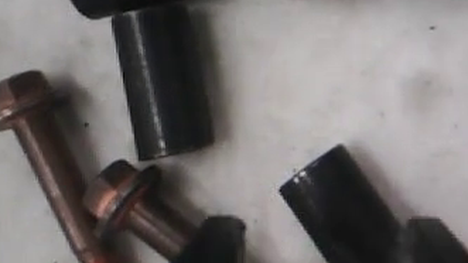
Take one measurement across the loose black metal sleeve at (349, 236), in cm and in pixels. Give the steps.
Actual size ≈ 1.7 cm
Opposite edges: (323, 255), (390, 209)
Apparent size = sqrt((390 - 323)^2 + (255 - 209)^2) = 81 px
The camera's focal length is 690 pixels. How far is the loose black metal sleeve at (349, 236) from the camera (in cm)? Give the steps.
Distance = focal length * actual size / apparent size = 690 * 1.7 / 81 = 14.5 cm
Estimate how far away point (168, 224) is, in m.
0.163
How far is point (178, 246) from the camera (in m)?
0.162
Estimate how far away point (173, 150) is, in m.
0.156
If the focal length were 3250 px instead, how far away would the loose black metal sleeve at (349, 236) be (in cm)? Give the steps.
Distance = focal length * actual size / apparent size = 3250 * 1.7 / 81 = 68.2 cm
